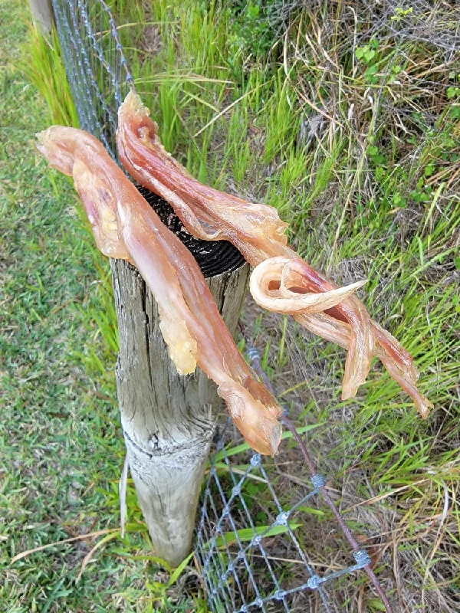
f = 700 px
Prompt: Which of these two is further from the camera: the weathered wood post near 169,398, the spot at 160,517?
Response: the spot at 160,517

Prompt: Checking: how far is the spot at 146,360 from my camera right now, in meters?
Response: about 0.898 meters

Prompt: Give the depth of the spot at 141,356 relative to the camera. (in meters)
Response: about 0.897 meters

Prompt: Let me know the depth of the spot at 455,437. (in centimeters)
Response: about 135.7 centimeters

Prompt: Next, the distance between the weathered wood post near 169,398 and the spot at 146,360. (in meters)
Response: about 0.086 meters

